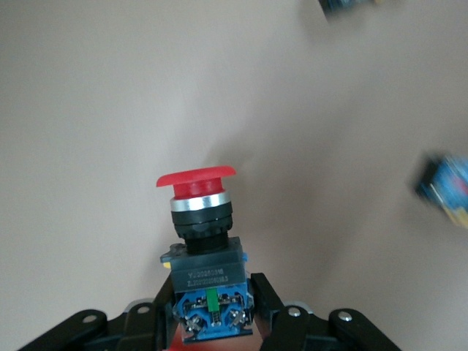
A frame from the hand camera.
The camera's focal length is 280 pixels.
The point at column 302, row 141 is 0.0 cm above the table.
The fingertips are 6.5 cm off the table.
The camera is 22.1 cm above the table.
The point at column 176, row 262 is 9.9 cm above the table.
